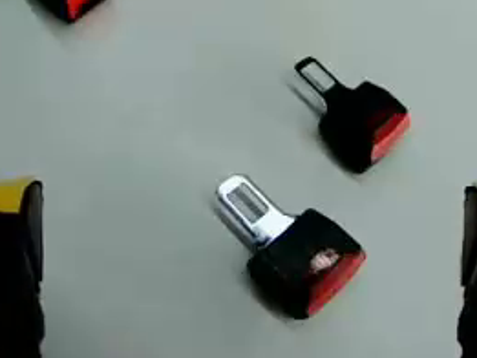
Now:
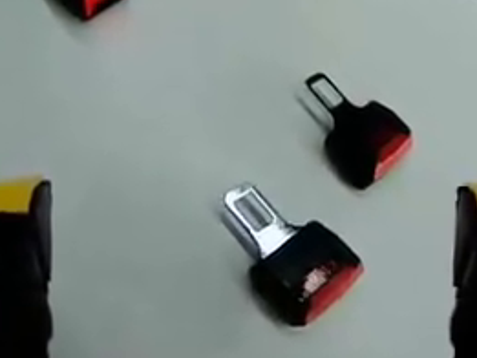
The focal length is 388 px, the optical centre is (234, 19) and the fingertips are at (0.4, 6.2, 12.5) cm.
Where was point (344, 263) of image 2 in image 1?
[344, 252]
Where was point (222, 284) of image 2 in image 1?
[219, 277]
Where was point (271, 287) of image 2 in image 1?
[270, 279]
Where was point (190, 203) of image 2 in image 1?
[184, 198]
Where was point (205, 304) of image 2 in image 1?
[203, 299]
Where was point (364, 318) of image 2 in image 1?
[368, 308]
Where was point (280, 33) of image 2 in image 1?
[267, 20]
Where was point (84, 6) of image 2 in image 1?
[68, 8]
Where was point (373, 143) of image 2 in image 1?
[369, 125]
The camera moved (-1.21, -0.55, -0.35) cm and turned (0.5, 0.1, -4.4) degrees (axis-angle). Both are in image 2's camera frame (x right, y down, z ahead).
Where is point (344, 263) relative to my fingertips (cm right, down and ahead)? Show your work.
In image 1: (344, 252)
Lens distortion: too large to triangulate
Depth by eye ≈ 16.7 cm
Right of the camera ≈ 5.7 cm
Down from the camera ≈ 12.8 cm
From the fingertips = (right, down, depth) − fingertips = (5.7, 12.8, 16.7) − (0.4, 6.2, 12.5) = (5.3, 6.6, 4.2) cm
Is that point where the fingertips would close? no
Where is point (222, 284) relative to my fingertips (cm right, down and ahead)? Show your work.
In image 1: (219, 277)
Lens distortion: too large to triangulate
Depth by eye ≈ 17.7 cm
Right of the camera ≈ -0.7 cm
Down from the camera ≈ 14.6 cm
From the fingertips = (right, down, depth) − fingertips = (-0.7, 14.6, 17.7) − (0.4, 6.2, 12.5) = (-1.1, 8.4, 5.2) cm
Is that point where the fingertips would close? no
